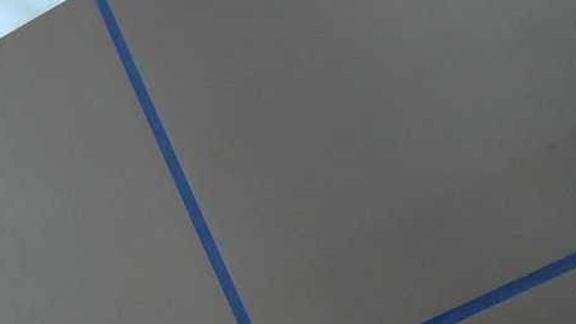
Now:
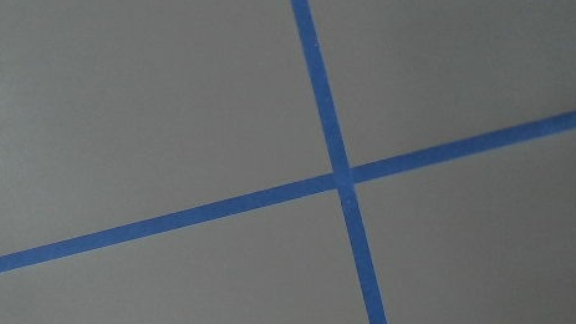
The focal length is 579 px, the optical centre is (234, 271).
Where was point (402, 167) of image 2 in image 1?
out of view
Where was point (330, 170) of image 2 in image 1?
out of view
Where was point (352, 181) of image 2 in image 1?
out of view
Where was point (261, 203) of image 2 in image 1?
out of view
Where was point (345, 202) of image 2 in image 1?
out of view
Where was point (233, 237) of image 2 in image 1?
out of view
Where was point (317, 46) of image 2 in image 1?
[238, 297]
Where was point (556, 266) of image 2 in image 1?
out of view
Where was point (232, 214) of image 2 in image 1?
out of view
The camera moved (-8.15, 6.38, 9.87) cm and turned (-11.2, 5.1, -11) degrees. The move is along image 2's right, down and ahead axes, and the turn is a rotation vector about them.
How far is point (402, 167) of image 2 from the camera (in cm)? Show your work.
In image 1: out of view, so can't triangulate
Depth by eye ≈ 34.3 cm
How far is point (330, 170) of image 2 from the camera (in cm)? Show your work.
In image 1: out of view, so can't triangulate
Depth by eye ≈ 34.7 cm
